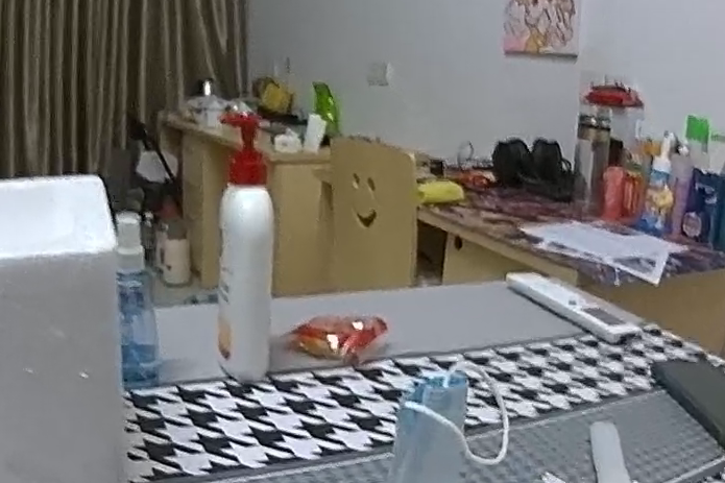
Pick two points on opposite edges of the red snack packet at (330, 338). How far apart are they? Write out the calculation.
True size ≈ 7.5 cm
Endpoints: (289, 338), (379, 340)
Size in the image = sqrt((379 - 289)^2 + (340 - 338)^2) = 90 px
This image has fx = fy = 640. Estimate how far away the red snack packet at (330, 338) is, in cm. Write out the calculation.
Depth = focal length * true size / size in the image = 640 * 7.5 / 90 = 53.3 cm
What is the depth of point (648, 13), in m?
1.193
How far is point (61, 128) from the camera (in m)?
3.587
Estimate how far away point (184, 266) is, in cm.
299.2
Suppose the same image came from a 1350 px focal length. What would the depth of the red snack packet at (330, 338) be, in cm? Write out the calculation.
Depth = focal length * true size / size in the image = 1350 * 7.5 / 90 = 112.5 cm
